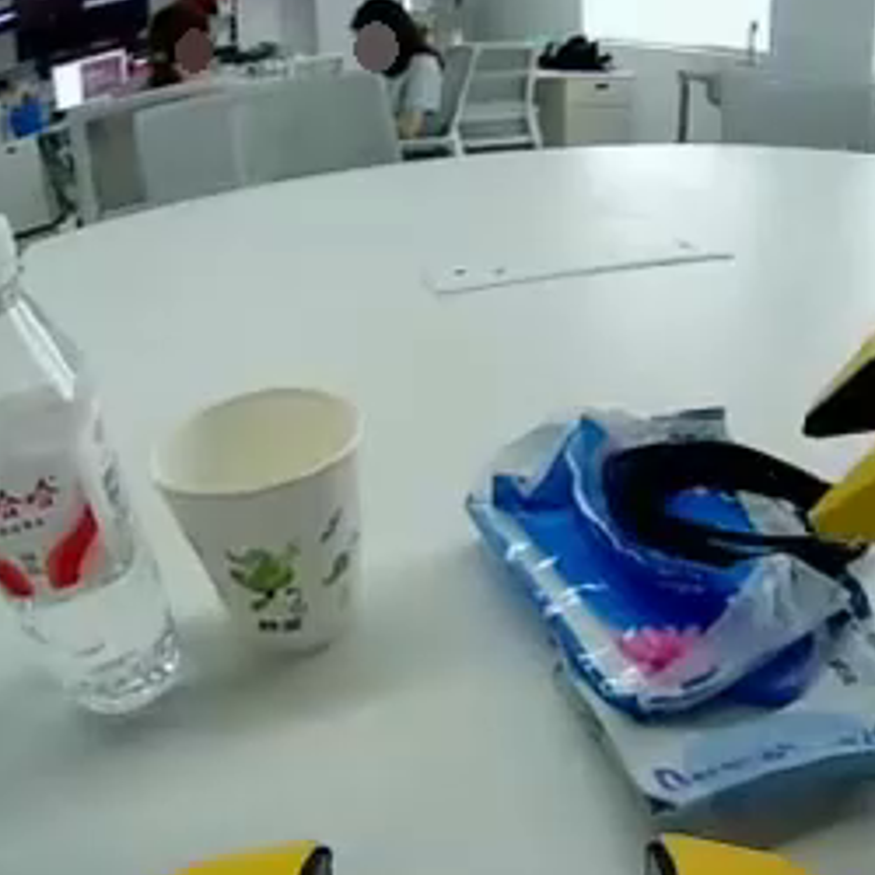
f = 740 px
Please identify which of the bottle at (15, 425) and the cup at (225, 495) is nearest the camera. bottle
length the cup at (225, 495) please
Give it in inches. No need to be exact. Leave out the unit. 4
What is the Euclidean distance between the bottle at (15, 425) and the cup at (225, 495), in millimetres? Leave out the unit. 69
